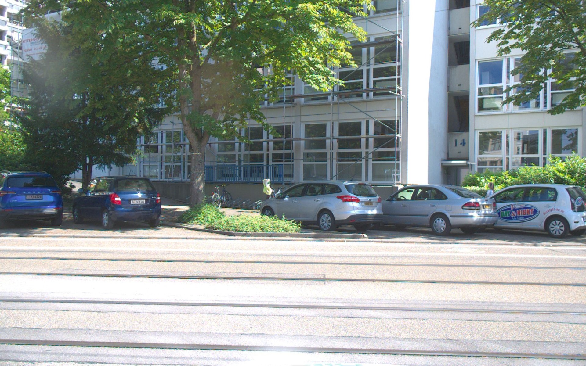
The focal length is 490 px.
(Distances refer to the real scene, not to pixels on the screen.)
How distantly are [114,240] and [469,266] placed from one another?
334 inches

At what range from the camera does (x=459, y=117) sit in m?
32.3

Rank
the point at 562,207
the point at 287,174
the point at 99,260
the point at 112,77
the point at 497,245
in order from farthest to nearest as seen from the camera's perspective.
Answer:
the point at 287,174, the point at 112,77, the point at 562,207, the point at 497,245, the point at 99,260

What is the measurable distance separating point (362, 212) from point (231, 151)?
637 inches

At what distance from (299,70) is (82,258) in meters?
9.85

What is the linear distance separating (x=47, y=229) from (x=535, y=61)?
15.7 meters

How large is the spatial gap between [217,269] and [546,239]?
922cm

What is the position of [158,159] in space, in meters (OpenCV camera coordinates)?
(-8.31, -1.18, 29.46)

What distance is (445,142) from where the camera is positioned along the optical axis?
28.7 metres

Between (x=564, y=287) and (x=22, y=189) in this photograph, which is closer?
(x=564, y=287)

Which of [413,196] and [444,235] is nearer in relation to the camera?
[444,235]

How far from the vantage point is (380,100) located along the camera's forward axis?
2274 centimetres

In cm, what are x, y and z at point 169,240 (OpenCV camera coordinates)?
(-325, 145, 1245)

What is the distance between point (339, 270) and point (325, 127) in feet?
54.7

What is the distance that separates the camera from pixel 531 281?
7.17m

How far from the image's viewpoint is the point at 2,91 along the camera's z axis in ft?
156

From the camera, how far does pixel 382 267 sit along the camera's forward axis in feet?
27.1

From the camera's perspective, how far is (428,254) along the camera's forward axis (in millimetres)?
9803

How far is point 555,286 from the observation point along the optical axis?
6749mm

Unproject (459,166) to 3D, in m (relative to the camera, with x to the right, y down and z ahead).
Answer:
(9.38, -0.78, 28.63)

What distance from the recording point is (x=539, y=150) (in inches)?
1019

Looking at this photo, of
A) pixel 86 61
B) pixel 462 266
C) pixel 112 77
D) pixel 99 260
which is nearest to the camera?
pixel 462 266

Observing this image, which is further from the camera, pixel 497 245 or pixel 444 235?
pixel 444 235
